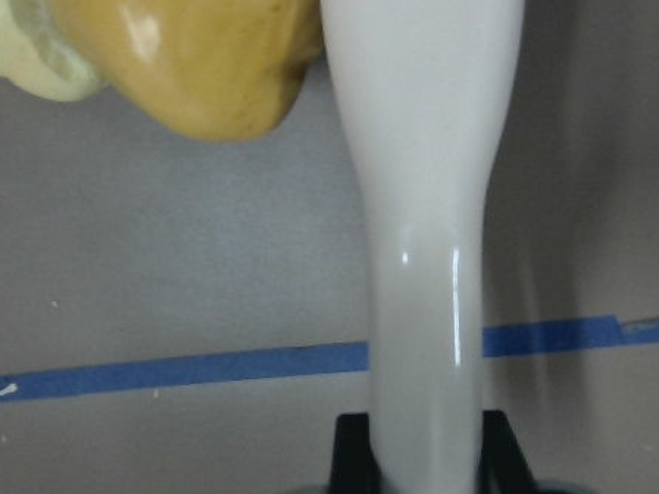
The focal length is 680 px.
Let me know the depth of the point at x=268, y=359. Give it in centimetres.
The distance from the camera to the point at x=268, y=359 is 21.5 cm.
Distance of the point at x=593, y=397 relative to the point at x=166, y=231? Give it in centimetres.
The segment joining the point at x=166, y=231 and the point at x=593, y=397 has a length of 13.6 cm.
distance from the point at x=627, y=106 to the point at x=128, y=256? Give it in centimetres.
The point at x=627, y=106 and the point at x=128, y=256 sit about 14.9 cm from each other.
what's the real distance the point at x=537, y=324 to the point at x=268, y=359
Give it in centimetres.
The point at x=268, y=359 lies at a distance from the point at x=537, y=324 of about 8.2 cm.
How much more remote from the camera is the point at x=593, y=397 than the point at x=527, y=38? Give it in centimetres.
The range offset of the point at x=593, y=397 beyond the point at x=527, y=38 is 3.1 cm.
